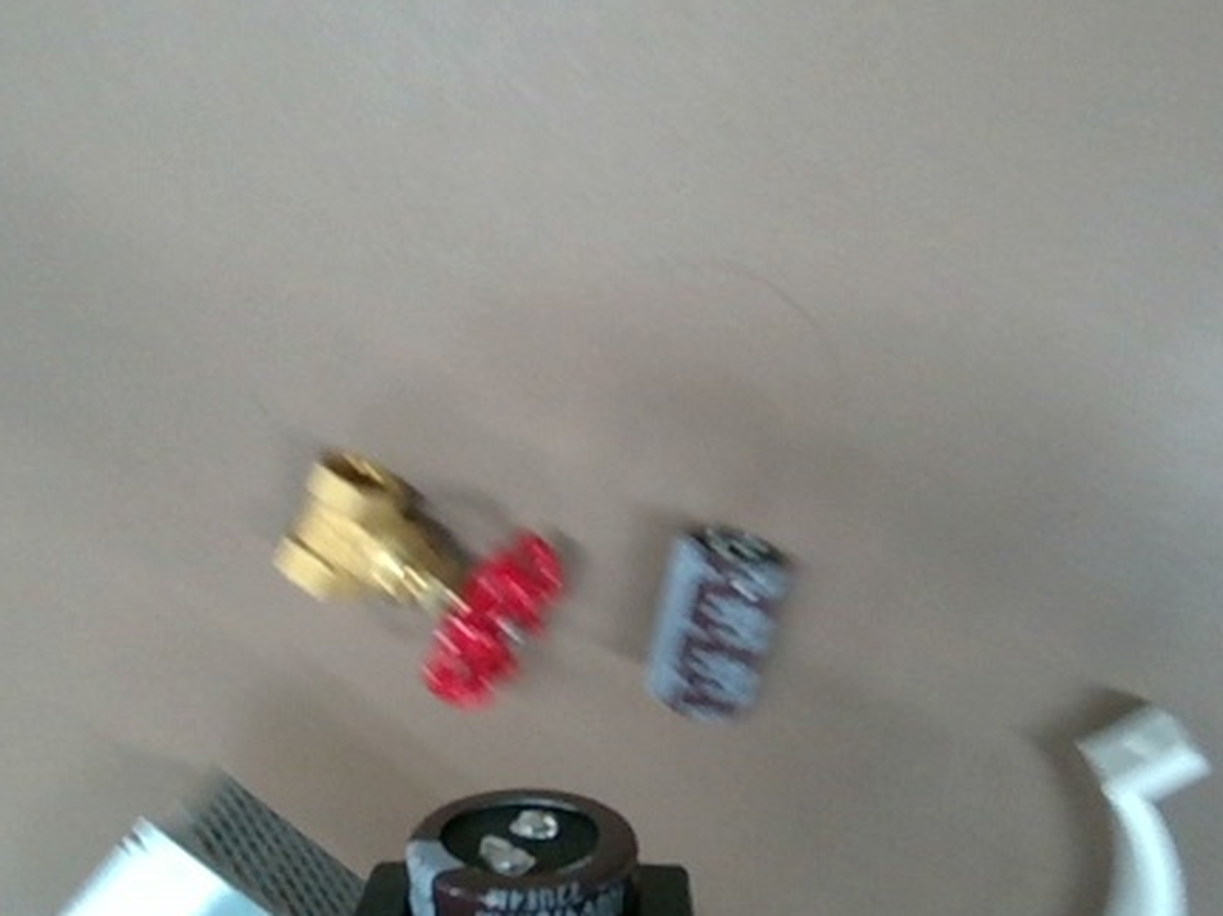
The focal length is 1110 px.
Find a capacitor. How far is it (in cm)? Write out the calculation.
Position in the image: (729, 578)
Opposite edges: (694, 715), (740, 530)
Size in the image = √((740 - 694)² + (715 - 530)²) = 191 px
Physical size ≈ 5.3 cm
Distance from the camera = focal length × physical size / size in the image = 1110 × 5.3 / 191 = 30.8 cm
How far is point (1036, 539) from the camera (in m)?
0.31
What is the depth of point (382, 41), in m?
0.28
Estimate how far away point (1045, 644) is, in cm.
31.8
